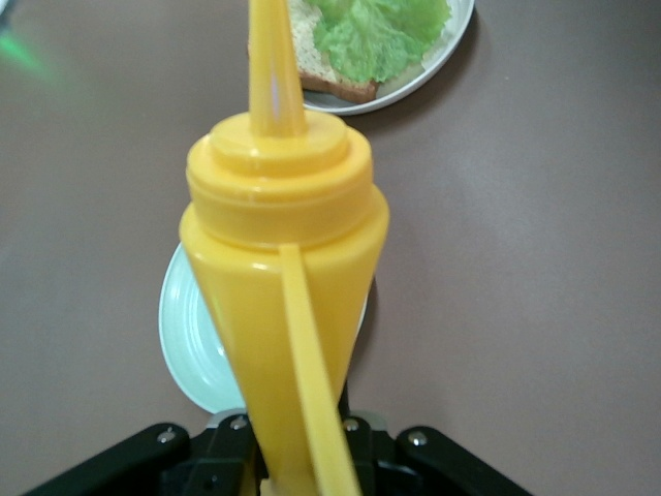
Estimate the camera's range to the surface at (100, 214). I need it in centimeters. Roughly 47.9 cm.
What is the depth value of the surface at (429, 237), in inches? Roughly 12.0 in.
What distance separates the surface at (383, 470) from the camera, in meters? Roughly 0.105 m.
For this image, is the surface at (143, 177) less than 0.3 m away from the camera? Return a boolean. False
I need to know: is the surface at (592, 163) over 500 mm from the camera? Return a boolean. False
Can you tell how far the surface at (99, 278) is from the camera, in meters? Roughly 0.442 m.
